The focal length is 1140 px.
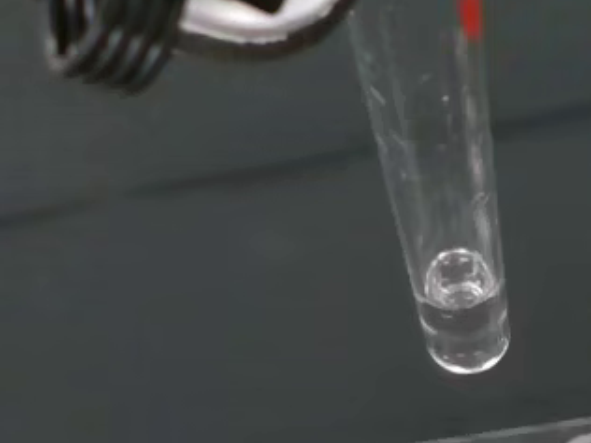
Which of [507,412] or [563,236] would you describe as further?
[563,236]

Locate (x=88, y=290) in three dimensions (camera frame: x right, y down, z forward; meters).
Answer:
(-0.093, 0.031, 0.506)

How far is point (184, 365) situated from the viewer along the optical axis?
47.1 centimetres

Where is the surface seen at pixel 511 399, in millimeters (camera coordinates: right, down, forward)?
(80, 67, 428)

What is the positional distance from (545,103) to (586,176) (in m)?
0.044

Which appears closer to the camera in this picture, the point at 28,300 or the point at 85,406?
the point at 85,406

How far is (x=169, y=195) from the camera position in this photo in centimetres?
52.8

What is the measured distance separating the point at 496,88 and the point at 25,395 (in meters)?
0.246

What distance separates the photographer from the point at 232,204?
51.5 cm

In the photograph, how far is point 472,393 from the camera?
0.433 metres

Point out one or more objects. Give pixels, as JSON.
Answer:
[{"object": "test tube", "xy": [438, 182]}]

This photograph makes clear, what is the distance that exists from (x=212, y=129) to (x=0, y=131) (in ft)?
0.379

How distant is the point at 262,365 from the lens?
0.462 metres

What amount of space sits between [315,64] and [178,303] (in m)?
0.140

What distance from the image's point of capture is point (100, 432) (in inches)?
18.17

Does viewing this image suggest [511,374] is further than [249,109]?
No

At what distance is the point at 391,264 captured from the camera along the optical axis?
1.561 feet

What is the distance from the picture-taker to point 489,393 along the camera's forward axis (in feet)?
1.416
